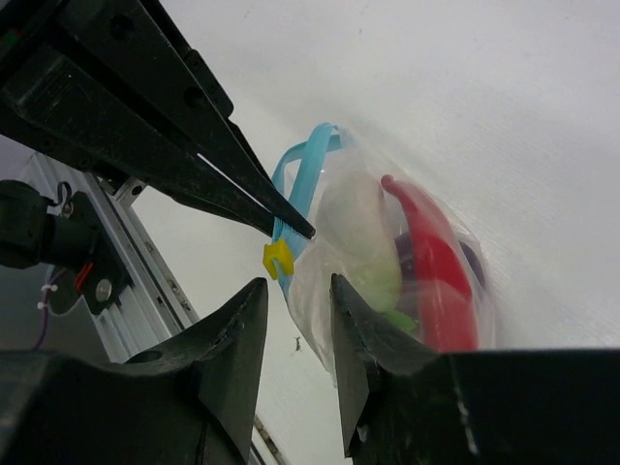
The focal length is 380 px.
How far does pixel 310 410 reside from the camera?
0.319 meters

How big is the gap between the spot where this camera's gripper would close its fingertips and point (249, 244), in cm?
25.3

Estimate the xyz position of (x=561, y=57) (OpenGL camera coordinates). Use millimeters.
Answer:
(192, 137, -291)

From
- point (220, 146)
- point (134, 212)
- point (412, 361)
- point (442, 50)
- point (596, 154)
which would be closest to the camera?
point (412, 361)

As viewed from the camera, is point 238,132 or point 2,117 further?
point 238,132

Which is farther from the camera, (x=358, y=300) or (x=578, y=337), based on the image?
(x=578, y=337)

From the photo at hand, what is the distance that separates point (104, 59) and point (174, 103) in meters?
0.026

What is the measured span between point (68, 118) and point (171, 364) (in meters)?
0.099

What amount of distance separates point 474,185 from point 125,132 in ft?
0.832

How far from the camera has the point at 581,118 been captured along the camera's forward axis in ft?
0.897

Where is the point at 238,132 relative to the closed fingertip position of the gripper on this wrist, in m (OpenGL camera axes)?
(-0.028, 0.066, -0.023)

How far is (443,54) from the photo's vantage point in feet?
1.118

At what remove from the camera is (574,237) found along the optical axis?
0.845ft

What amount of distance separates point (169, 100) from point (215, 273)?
288mm

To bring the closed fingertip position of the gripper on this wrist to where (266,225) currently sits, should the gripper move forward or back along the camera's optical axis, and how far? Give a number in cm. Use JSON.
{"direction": "forward", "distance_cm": 2.2}

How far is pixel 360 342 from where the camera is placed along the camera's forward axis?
83 mm

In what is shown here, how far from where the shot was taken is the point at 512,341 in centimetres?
26.1

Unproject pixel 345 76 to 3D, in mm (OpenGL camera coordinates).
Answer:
(34, 162, -389)

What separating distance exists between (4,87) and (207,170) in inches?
2.66

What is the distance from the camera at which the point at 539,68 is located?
0.974 ft

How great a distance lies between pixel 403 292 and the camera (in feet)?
0.729

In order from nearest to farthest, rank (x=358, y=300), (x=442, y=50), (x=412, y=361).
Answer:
(x=412, y=361), (x=358, y=300), (x=442, y=50)

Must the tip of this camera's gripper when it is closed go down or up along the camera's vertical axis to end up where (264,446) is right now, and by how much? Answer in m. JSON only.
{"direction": "down", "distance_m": 0.165}

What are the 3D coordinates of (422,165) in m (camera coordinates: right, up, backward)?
(0.094, 0.059, -0.324)

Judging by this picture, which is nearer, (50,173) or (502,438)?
(502,438)

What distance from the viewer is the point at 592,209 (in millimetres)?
257

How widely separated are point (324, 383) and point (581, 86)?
0.994ft
